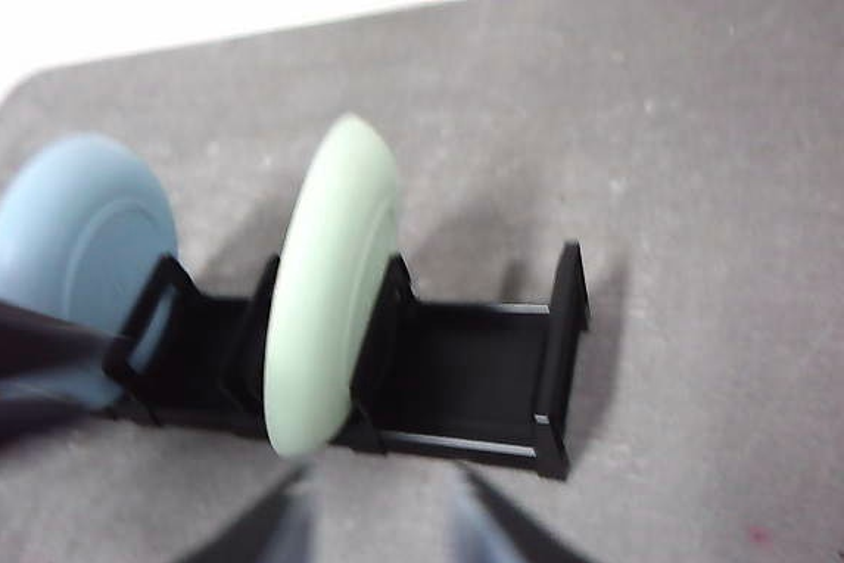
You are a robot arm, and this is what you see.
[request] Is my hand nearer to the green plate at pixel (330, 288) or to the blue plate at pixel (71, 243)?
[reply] green plate
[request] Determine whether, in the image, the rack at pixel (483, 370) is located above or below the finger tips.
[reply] above
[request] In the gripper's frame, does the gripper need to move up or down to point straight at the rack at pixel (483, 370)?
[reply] down
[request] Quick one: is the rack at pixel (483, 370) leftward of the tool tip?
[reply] no
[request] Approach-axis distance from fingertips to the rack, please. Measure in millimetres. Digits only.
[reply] 306
